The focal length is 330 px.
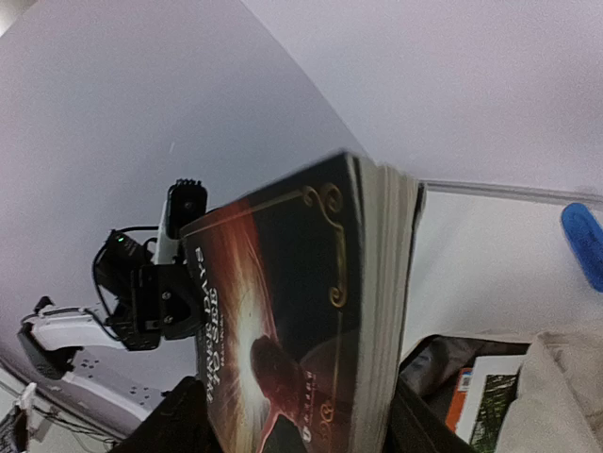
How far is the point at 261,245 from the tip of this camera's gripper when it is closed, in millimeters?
58

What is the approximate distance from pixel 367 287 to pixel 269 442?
0.09m

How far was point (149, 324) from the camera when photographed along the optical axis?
0.27 m

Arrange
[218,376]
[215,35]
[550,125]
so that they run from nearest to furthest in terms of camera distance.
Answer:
[218,376] < [550,125] < [215,35]

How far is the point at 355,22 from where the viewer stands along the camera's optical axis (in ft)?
1.72

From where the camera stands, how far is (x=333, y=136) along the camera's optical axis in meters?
0.84

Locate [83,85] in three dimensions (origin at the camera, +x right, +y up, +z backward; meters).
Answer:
(-0.454, 0.304, -0.550)

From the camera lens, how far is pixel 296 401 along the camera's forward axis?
10.4cm

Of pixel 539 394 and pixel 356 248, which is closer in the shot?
pixel 356 248

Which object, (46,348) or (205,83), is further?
(205,83)

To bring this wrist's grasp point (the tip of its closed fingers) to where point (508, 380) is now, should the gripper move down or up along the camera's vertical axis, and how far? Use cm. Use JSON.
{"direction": "down", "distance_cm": 10.7}

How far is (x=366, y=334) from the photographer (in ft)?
0.25

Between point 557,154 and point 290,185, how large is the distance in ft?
1.82

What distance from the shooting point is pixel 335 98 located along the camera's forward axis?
0.78 meters

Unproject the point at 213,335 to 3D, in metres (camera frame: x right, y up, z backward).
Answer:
(-0.052, -0.070, -0.197)

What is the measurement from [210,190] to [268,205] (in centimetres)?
63.0

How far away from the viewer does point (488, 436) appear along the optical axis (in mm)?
232

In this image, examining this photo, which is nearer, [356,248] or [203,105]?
[356,248]

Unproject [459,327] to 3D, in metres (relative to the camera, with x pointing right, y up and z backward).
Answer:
(0.254, -0.154, -0.442)

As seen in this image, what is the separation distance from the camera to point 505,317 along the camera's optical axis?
0.40m

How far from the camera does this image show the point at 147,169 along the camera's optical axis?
648 millimetres

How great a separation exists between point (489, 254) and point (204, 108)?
654mm

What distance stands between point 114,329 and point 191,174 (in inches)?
16.43

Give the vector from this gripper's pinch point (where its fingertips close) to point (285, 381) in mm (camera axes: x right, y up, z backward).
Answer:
(-6, -6, -18)

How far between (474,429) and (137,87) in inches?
32.06

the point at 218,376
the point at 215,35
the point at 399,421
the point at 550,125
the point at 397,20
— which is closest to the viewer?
the point at 399,421

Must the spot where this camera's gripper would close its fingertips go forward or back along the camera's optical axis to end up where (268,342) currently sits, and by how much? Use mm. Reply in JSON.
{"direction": "forward", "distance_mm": 31}
